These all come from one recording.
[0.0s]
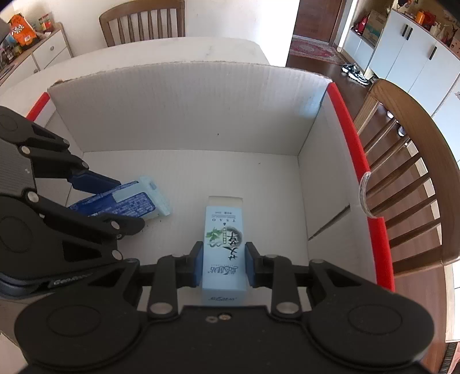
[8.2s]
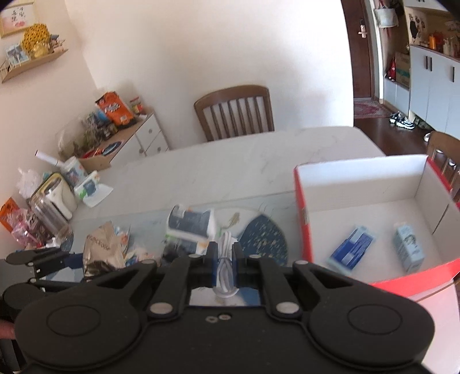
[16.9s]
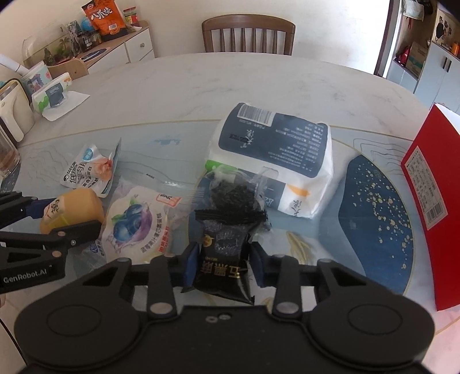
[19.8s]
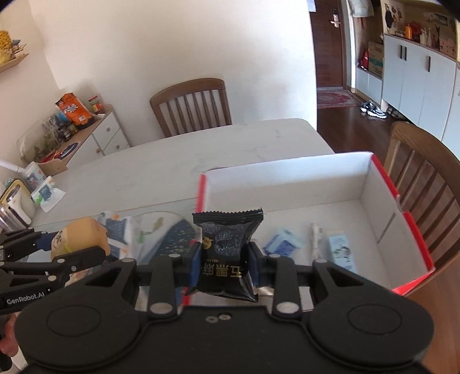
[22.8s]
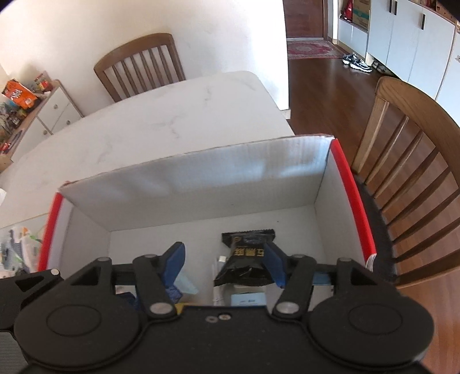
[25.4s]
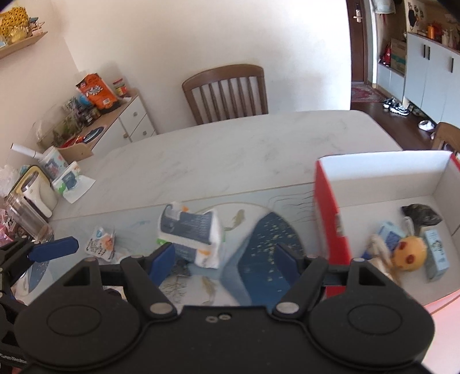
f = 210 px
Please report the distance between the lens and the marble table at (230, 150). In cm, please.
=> 50.1 centimetres
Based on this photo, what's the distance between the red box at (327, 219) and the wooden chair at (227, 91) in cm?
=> 107.8 centimetres
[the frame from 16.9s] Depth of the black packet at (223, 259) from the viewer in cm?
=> 12.5 centimetres
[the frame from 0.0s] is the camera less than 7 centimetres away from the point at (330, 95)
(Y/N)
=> N
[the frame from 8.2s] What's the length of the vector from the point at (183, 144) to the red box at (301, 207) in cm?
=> 125.7 centimetres
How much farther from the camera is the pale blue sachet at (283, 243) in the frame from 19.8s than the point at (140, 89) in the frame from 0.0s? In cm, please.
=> 14.4 centimetres
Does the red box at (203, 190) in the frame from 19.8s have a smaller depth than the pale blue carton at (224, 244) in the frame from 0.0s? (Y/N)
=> N
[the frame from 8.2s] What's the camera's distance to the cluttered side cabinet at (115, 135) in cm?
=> 112.7 centimetres
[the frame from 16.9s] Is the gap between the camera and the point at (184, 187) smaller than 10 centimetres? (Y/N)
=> N
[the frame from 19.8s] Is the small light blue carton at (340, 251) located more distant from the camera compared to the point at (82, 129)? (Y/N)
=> N
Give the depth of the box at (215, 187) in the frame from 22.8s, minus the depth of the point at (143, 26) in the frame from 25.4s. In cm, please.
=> -61.3 centimetres
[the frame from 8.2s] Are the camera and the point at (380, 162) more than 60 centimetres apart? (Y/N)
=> N
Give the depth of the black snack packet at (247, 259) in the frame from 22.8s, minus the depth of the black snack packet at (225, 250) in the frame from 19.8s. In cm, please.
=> 4.8 centimetres
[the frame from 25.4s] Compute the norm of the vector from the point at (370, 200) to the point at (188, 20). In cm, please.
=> 112.7 centimetres
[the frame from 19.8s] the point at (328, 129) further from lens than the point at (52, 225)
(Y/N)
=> Y
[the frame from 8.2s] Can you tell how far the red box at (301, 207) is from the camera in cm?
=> 29.0 centimetres
